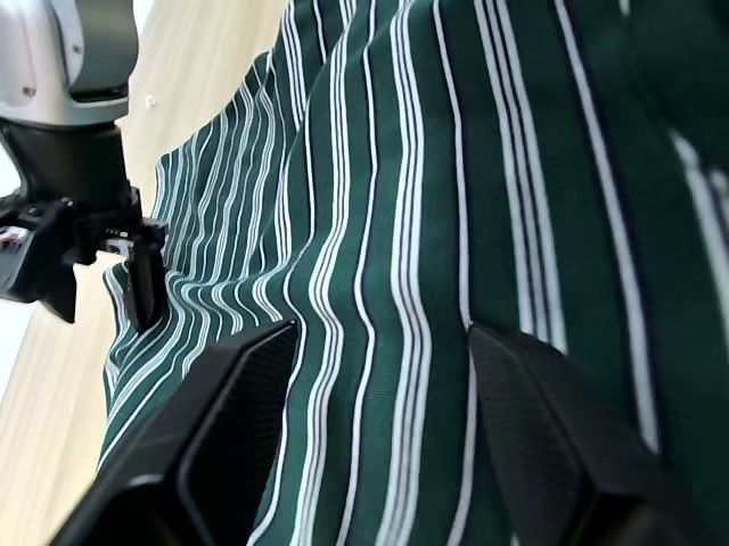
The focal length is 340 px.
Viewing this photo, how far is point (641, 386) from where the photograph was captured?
79 mm

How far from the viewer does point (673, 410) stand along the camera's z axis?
75 mm

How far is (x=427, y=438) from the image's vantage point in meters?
0.105

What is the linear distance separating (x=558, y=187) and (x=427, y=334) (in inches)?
2.23

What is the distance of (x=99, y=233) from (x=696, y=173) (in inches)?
10.22

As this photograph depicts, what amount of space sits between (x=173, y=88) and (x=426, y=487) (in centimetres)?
53.2

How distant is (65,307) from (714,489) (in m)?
0.345

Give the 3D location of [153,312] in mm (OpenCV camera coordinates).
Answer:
(-156, 12, 249)

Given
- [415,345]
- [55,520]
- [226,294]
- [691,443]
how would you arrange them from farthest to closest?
[55,520] > [226,294] > [415,345] > [691,443]

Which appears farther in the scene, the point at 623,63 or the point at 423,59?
the point at 423,59

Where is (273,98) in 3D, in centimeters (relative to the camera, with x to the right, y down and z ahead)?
(-6.8, -14.0, 24.5)

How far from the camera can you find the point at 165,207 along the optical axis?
0.338 meters

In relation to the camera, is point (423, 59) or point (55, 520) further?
point (55, 520)

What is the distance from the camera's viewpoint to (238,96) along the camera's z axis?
28.4 cm

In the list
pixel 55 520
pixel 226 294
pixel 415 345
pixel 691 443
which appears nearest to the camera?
pixel 691 443

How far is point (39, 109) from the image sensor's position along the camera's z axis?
167mm

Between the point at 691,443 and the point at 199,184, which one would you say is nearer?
the point at 691,443

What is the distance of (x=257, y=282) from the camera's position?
189 millimetres

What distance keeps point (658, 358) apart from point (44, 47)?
0.264m

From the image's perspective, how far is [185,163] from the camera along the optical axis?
0.333 m

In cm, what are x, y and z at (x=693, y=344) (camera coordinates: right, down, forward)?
(7.1, 1.1, 7.6)

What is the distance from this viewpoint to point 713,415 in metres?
0.072
